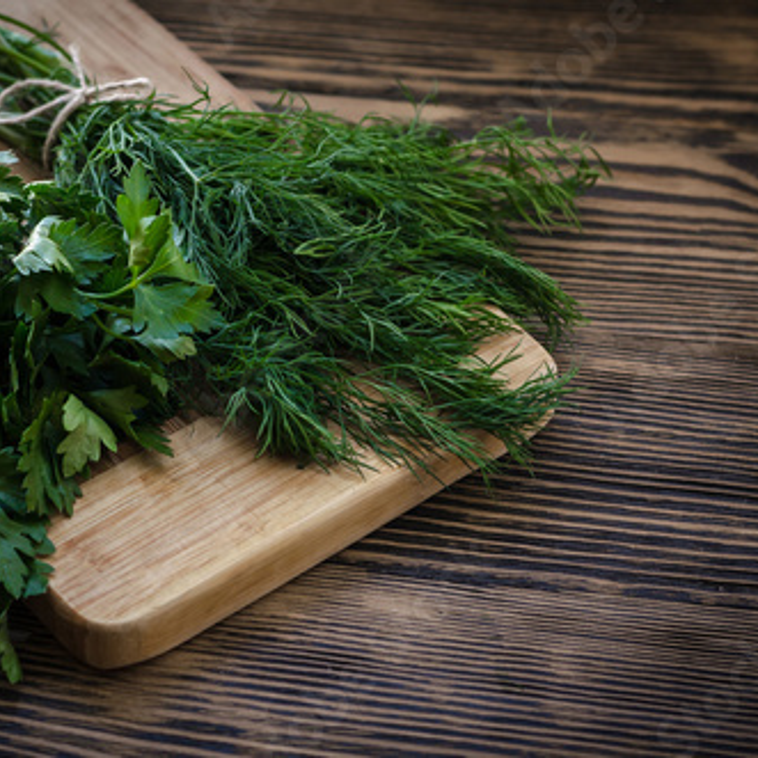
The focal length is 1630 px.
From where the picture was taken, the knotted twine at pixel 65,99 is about 638 mm away.
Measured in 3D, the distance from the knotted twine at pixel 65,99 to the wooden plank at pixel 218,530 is 196 mm.
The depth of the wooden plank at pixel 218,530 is 544 mm.
